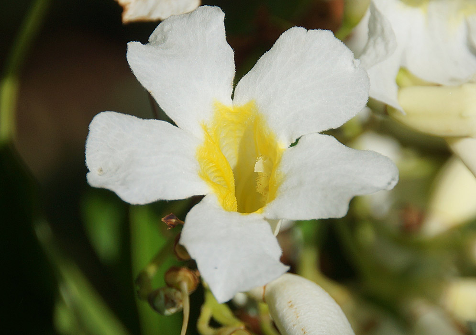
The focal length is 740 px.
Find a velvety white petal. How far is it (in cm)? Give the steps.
Position in the image: (305, 83)
Opposite edges: (234, 96), (365, 73)
Apparent size = √((365 − 234)² + (96 − 73)²) = 133 px
Real size ≈ 2.1 cm
Depth = focal length × real size ÷ apparent size = 740 × 2.1 ÷ 133 = 11.7 cm
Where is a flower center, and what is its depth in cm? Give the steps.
Position in the image: (240, 158)
Opposite edges: (231, 107), (250, 212)
Apparent size = √((250 − 231)² + (212 − 107)²) = 107 px
Real size ≈ 1.9 cm
Depth = focal length × real size ÷ apparent size = 740 × 1.9 ÷ 107 = 13.1 cm
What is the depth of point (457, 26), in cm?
13.7
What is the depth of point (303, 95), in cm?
11.9
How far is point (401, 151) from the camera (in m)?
0.178
